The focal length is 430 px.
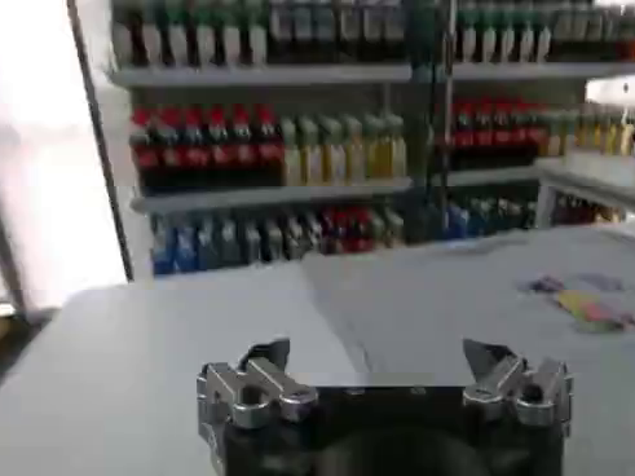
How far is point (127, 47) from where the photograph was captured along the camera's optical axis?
1221 millimetres

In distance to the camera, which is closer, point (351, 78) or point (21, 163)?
point (351, 78)

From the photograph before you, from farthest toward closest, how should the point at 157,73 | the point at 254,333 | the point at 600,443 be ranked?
the point at 157,73, the point at 254,333, the point at 600,443

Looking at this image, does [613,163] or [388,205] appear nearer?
[613,163]

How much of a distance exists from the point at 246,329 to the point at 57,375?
0.185 meters

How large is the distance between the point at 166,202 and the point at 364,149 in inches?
25.06

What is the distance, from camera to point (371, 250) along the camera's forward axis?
4.866 ft

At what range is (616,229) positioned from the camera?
0.737 metres

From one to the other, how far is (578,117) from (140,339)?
5.466 ft

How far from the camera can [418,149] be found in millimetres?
1403

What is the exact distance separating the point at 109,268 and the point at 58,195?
1.198 ft

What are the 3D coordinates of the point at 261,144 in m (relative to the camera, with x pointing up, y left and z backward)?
(0.289, 0.168, -1.342)

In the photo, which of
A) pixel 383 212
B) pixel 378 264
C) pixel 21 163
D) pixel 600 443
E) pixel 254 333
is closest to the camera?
pixel 600 443

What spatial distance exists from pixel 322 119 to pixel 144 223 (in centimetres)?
75.5

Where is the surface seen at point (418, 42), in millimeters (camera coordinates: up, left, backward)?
(604, -313, -1299)

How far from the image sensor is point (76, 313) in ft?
1.803

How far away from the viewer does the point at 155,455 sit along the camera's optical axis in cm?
33.1

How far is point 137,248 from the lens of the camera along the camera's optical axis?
1554 mm

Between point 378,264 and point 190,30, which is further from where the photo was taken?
point 190,30

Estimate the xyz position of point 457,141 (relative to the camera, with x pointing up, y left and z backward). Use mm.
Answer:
(336, -489, -1457)

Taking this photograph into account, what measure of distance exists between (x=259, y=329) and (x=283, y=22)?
107.8 centimetres

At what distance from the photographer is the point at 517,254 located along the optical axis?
25.52 inches

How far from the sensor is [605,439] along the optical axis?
0.311m
